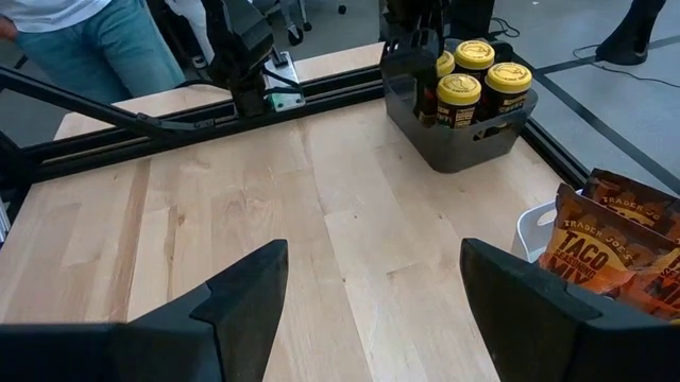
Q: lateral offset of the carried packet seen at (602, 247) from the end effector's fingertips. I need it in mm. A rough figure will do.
Right 191 mm
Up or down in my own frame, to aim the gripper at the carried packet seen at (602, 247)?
Down
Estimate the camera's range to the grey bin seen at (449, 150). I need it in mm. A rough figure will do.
420 mm
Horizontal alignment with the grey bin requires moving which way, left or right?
Right
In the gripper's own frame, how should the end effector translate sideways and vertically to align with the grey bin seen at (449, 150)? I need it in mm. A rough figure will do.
Right 121 mm, down 44 mm
